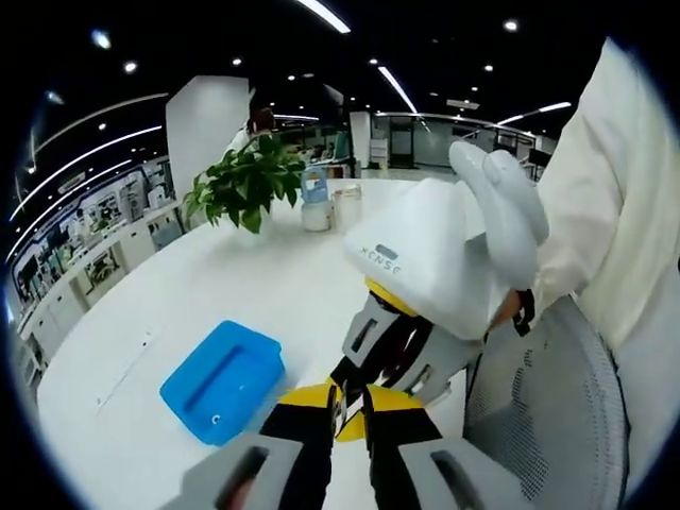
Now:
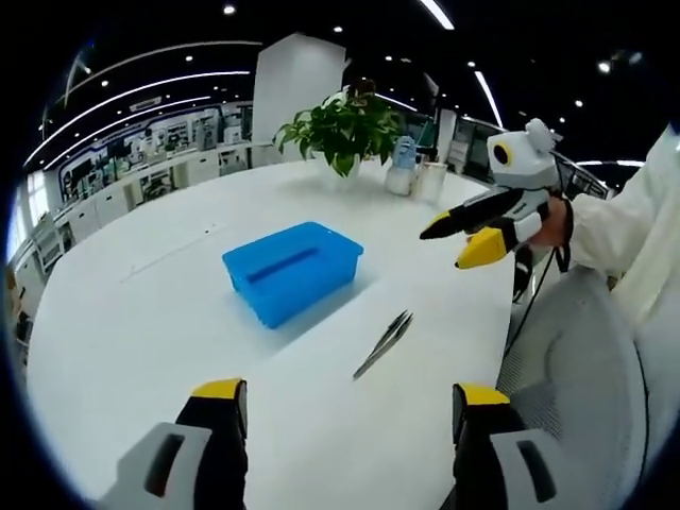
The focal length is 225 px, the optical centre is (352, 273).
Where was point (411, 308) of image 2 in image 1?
hidden
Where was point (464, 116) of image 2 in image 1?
[377, 112]
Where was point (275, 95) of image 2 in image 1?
[187, 145]
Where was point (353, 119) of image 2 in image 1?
[247, 172]
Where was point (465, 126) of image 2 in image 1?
[381, 122]
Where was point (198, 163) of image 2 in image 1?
[130, 238]
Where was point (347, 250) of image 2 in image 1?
[267, 349]
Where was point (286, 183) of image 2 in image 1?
[206, 253]
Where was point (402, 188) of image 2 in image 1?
[320, 223]
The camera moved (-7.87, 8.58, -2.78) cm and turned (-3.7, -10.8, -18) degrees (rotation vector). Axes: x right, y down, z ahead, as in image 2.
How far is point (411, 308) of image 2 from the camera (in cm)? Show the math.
In image 1: hidden, so can't triangulate
Estimated depth ~ 30.9 cm
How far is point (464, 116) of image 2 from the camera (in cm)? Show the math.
In image 1: (377, 112)
Lens distortion: too large to triangulate
Estimated depth ~ 364.3 cm
